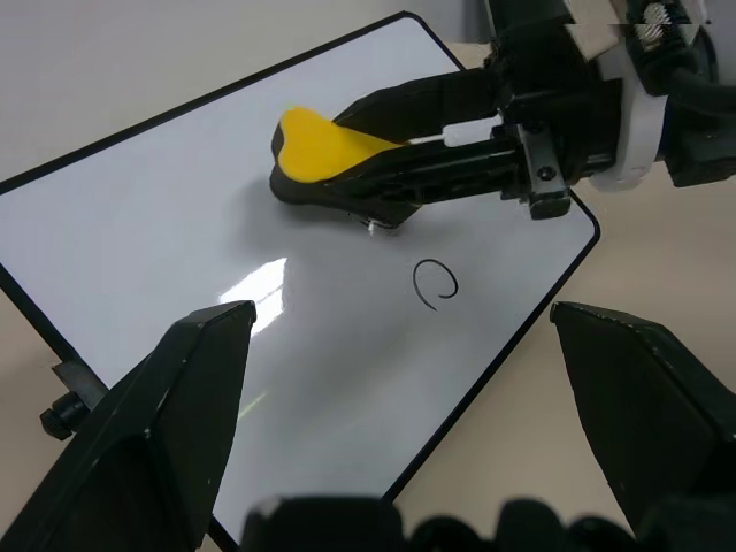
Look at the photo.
- Is point (688, 488) more in the foreground than point (242, 344)? Reply YES or NO.
- YES
- Is the whiteboard seen at (174, 229) more in the foreground than point (587, 428)? Reply YES or NO.
- NO
- Is point (247, 121) more in the foreground than point (603, 154)? Reply YES or NO.
- NO
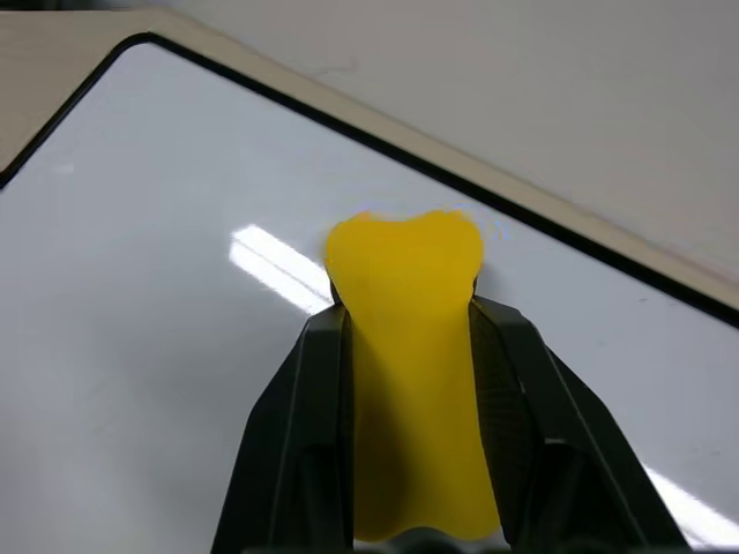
- Is point (678, 507) more in the foreground than point (239, 67)? Reply YES or NO.
- YES
- Is the eraser seen at (404, 264) more in the foreground than point (508, 349)? Reply YES or NO.
- NO
- Is point (693, 279) more in the foreground than point (326, 403)? Reply YES or NO.
- NO
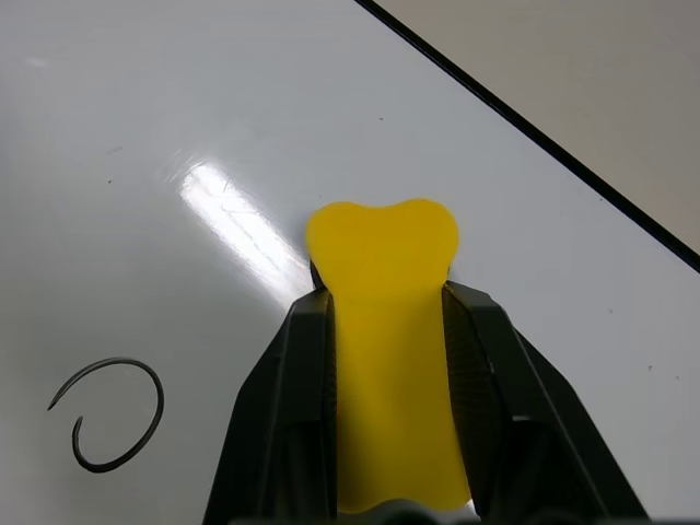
- Is point (333, 469) more in the foreground than the eraser seen at (383, 327)? Reply YES or NO.
- YES
- Is point (89, 391) more in the foreground than point (457, 162)? Reply YES or NO.
- YES
- Is point (310, 206) more in the foreground than point (96, 429)? Reply YES or NO.
- NO
